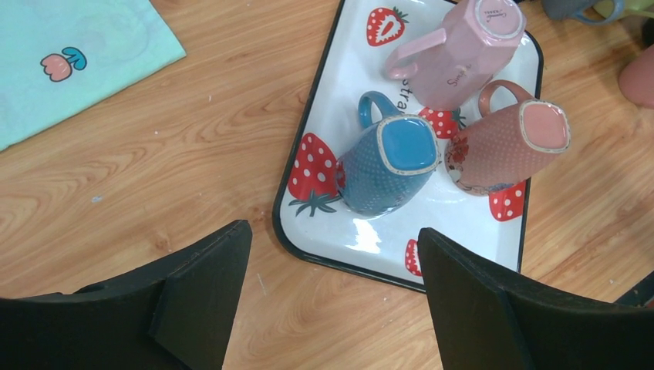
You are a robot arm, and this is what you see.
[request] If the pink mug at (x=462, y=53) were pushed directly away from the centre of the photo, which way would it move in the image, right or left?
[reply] right
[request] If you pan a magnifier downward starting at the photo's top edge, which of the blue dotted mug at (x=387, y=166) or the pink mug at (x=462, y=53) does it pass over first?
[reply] the pink mug
